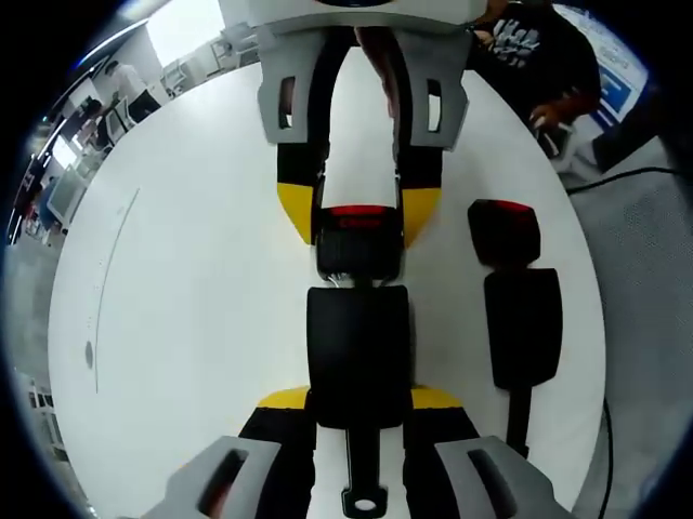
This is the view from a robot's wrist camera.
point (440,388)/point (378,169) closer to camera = point (440,388)
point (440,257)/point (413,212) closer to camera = point (413,212)
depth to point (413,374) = 122 millimetres
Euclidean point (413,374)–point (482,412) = 56 millimetres
